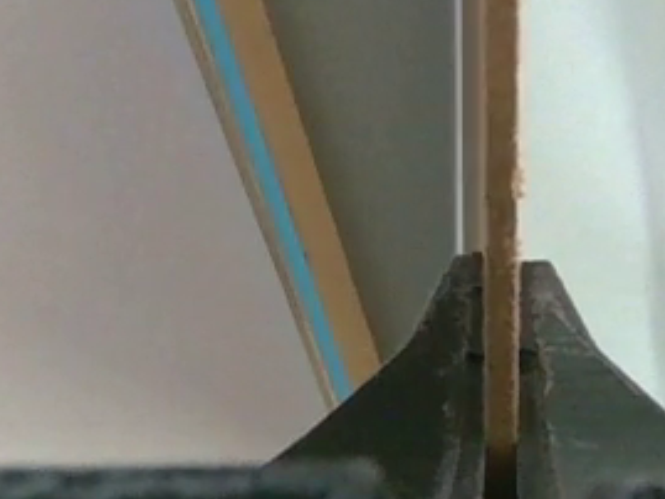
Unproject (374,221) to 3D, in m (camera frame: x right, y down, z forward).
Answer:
(0.015, -0.010, 0.366)

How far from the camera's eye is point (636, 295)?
0.511 meters

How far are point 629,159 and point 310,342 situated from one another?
200mm

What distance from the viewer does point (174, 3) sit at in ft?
0.945

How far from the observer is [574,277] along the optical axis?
468 mm

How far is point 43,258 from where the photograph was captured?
0.285 meters

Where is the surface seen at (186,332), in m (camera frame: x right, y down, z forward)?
(-0.040, 0.023, 0.322)

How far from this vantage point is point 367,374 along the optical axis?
361 mm

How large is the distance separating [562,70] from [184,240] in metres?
0.187

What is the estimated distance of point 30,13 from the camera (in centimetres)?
26.4

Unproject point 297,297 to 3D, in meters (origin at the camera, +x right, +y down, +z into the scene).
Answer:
(-0.009, 0.014, 0.340)

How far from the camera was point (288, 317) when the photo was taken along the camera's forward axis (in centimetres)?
34.7

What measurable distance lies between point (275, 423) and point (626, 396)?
27.0cm

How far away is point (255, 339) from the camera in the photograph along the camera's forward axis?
340 mm

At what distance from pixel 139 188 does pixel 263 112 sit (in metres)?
0.039

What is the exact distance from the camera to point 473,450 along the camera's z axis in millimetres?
85

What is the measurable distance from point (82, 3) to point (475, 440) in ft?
0.699
